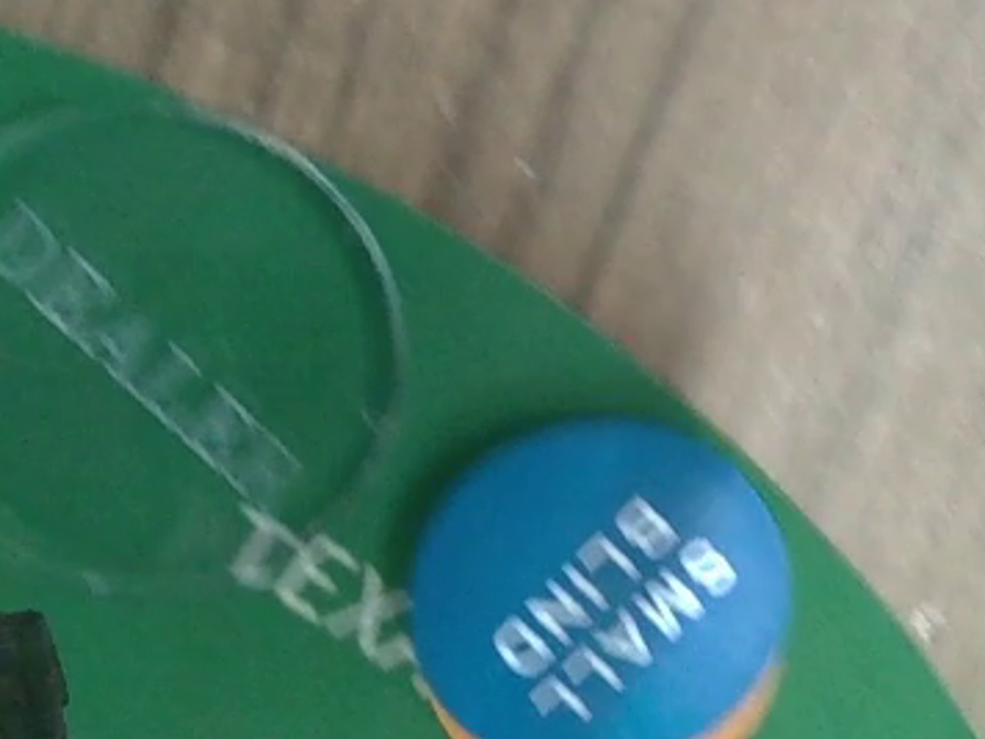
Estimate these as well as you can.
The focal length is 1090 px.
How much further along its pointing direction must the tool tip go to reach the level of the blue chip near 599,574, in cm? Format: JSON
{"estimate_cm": 3.6}
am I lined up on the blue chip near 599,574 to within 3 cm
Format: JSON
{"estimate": true}
